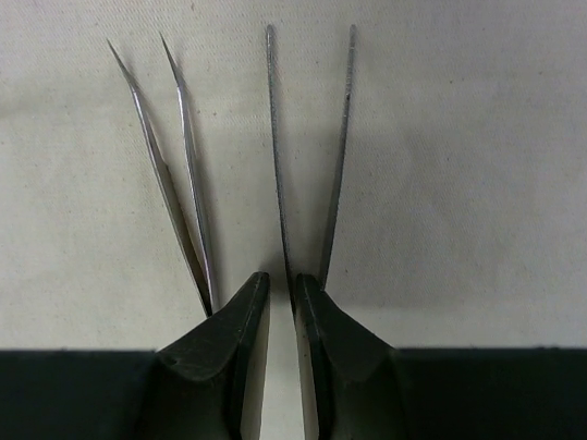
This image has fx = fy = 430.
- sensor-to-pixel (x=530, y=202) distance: 5.4 inches
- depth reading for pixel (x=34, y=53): 4.6 inches
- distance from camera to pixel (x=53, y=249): 5.8 inches
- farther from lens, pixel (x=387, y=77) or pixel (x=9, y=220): Pixel (x=9, y=220)
